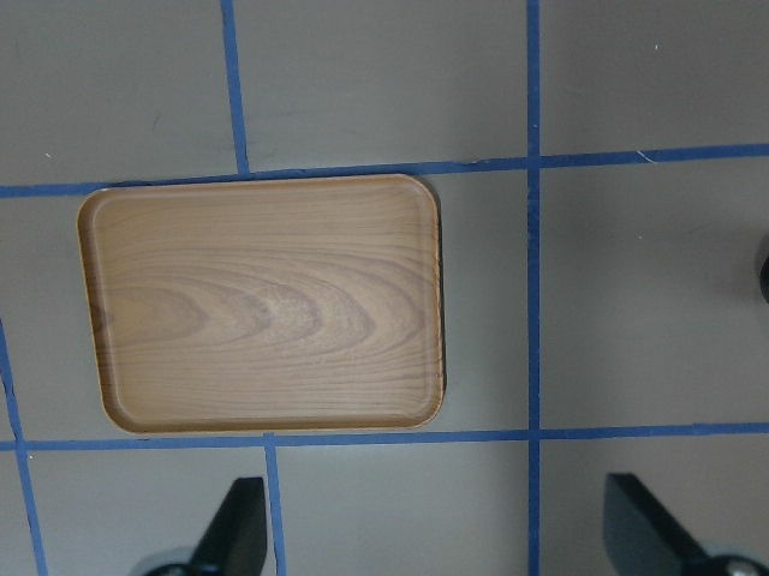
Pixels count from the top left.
Prompt: Does the tray measure wider than 200 mm across? Reply YES or NO.
Response: YES

Prompt: Tell me how far into the scene the tray sits, measured from the camera. A rough figure will do.
Response: about 493 mm

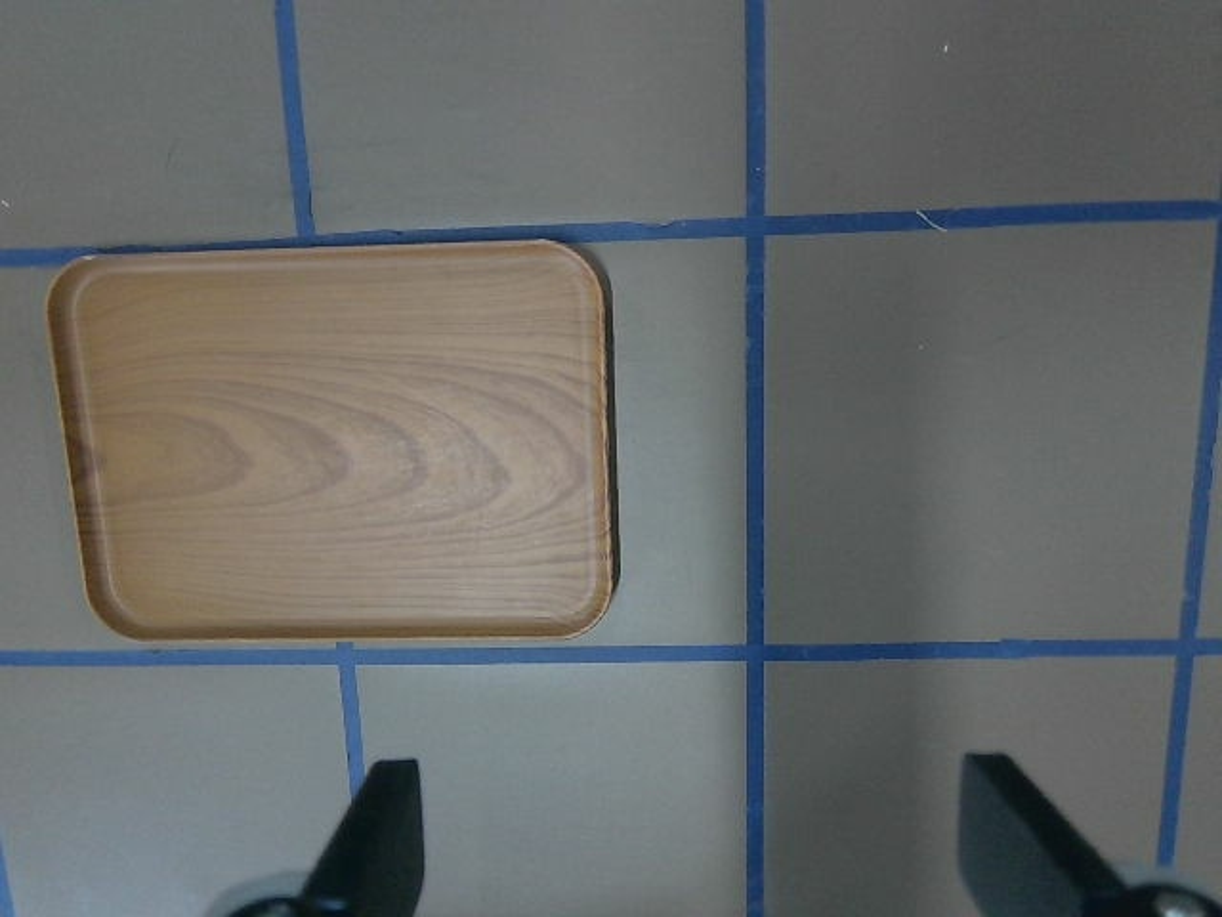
Prompt: Tell me how far into the scene the tray sits, measured from the camera. A rough figure will do.
Response: about 503 mm

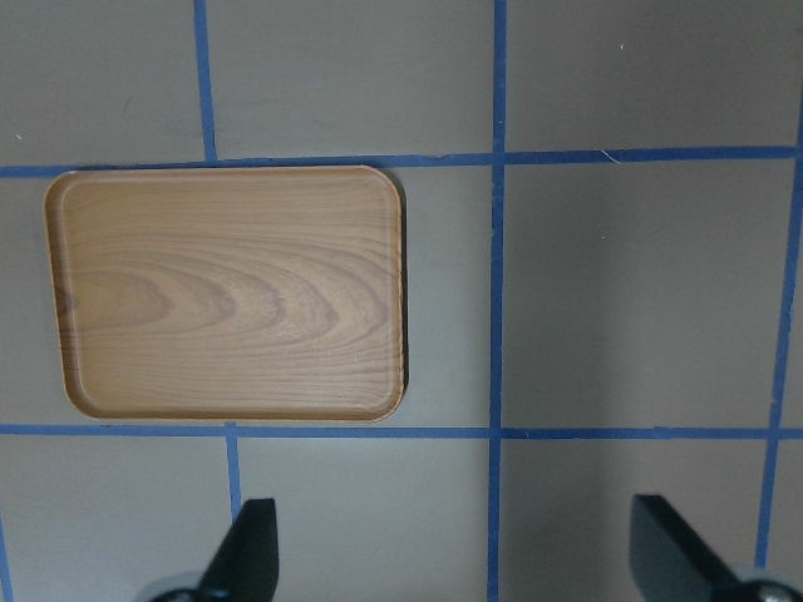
Prompt: Tell me how far into the scene the tray sits, measured from the camera. A rough figure will do.
Response: about 514 mm

